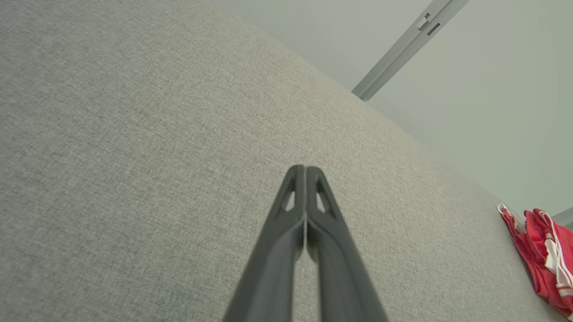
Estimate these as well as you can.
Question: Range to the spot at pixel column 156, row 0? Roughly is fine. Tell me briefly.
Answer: About 29cm.

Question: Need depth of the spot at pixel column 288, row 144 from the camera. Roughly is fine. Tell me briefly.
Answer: Roughly 26cm.

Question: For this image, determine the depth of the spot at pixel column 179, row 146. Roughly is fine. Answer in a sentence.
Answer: It's about 20cm away.

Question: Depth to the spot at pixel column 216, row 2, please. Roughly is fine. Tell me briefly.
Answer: Roughly 37cm from the viewpoint.

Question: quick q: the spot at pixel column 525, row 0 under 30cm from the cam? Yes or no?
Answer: No

